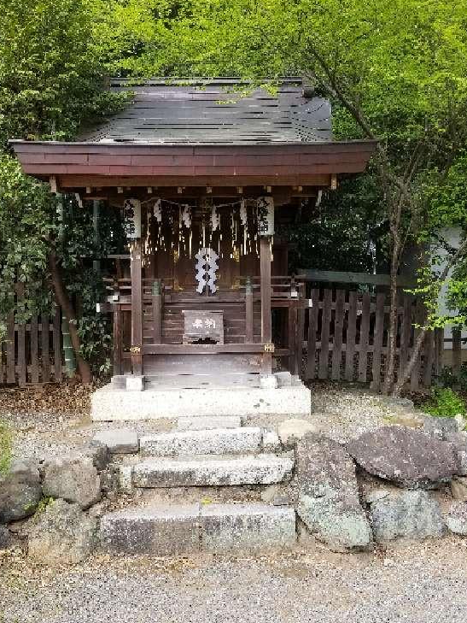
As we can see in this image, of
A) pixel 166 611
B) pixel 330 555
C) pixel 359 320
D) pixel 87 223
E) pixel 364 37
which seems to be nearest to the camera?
pixel 166 611

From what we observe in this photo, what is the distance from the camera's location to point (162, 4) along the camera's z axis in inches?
326

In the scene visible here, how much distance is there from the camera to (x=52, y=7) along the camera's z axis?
662 centimetres

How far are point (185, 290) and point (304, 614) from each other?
4.27 m

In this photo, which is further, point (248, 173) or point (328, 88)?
point (328, 88)

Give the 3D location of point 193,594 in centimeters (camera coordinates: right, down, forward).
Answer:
(-28, 196, 375)

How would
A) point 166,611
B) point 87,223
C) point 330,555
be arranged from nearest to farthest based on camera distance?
point 166,611, point 330,555, point 87,223

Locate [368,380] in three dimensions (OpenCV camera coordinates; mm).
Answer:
(2049, 1051, 8262)

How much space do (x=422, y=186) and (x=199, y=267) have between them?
119 inches

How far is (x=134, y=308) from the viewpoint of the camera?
6262 millimetres

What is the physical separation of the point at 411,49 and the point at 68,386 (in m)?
6.25

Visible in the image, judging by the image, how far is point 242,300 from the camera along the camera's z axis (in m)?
6.59

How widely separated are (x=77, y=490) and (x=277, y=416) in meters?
2.35

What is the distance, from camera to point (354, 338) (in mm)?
7888

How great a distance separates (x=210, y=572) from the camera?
4007 mm

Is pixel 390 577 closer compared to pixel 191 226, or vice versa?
pixel 390 577

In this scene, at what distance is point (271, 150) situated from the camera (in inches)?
211

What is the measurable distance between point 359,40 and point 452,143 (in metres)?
1.64

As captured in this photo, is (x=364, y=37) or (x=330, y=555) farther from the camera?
(x=364, y=37)

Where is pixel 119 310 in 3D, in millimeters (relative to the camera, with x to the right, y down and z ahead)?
(-1350, -9, 6425)

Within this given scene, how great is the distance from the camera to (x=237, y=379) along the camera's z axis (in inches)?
262

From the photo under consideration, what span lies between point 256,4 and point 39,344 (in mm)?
5451

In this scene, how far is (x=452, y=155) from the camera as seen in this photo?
663 centimetres
